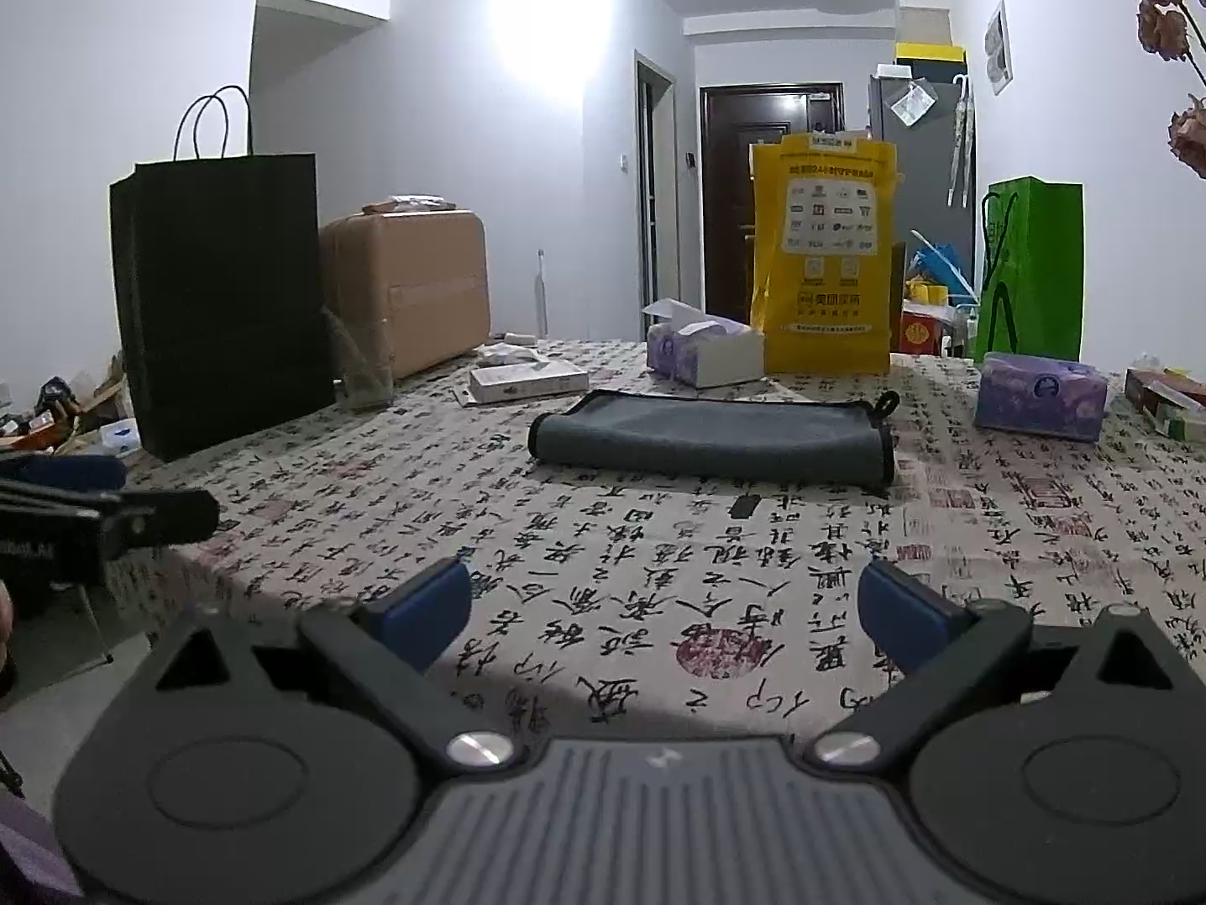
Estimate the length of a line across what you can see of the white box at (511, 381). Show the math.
True span ≈ 14.1 cm
Edges: (468, 386), (587, 373)
Span in pixels = √((587 − 468)² + (386 − 373)²) = 120 px
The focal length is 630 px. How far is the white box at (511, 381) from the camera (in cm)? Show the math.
Distance = focal length × true span ÷ span in pixels = 630 × 14.1 ÷ 120 = 74.0 cm
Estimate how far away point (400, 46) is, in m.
3.00
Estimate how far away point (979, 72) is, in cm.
241.2
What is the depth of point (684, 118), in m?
4.46
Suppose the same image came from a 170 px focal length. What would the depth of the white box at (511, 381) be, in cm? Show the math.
Distance = focal length × true span ÷ span in pixels = 170 × 14.1 ÷ 120 = 20.0 cm
